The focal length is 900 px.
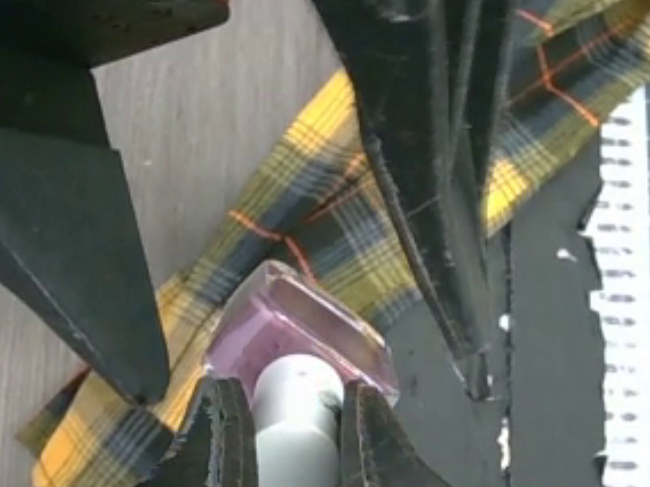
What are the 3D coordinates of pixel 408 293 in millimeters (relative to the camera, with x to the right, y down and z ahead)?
(36, 22, 387)

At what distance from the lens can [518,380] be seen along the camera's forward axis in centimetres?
40.2

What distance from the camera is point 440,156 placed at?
5.65 inches

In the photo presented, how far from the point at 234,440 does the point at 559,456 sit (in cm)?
31.7

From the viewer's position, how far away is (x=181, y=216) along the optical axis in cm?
40.7

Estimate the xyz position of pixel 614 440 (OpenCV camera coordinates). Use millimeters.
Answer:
(131, 89, 402)

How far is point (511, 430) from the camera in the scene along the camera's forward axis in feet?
1.300

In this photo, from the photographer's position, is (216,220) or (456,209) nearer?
(456,209)

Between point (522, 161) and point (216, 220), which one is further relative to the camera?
point (216, 220)

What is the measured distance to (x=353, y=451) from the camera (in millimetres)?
107

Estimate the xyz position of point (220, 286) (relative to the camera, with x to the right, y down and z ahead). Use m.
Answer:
(-0.041, 0.017, 0.353)

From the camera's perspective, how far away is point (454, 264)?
155 millimetres

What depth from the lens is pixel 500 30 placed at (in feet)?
0.571

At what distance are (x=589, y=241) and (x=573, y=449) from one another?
9.6 cm

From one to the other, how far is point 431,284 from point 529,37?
241 mm

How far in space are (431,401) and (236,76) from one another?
17.5 centimetres

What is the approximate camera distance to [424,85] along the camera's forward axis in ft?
0.432

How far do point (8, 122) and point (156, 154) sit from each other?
0.810 ft

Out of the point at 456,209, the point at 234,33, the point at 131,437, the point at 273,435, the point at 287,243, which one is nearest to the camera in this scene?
the point at 273,435

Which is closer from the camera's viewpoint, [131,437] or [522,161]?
[131,437]

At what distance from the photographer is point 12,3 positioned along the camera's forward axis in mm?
161

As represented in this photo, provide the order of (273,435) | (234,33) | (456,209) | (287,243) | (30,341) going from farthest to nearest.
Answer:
(234,33), (30,341), (287,243), (456,209), (273,435)

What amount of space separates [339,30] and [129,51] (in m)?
0.086
